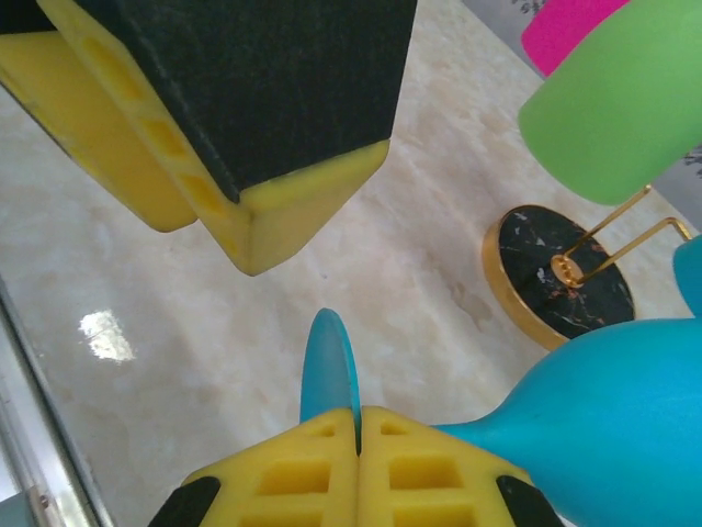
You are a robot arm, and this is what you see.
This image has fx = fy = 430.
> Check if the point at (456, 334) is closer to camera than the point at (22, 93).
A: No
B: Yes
A
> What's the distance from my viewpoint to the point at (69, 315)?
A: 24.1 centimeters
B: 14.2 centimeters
A
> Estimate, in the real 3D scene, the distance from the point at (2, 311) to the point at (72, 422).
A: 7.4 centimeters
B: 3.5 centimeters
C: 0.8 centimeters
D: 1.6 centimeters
A
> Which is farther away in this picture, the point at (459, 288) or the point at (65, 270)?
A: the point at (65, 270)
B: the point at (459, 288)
B
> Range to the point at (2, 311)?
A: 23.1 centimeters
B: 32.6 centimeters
A
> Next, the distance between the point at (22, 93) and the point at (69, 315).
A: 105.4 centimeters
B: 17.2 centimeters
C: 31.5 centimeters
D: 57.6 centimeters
B
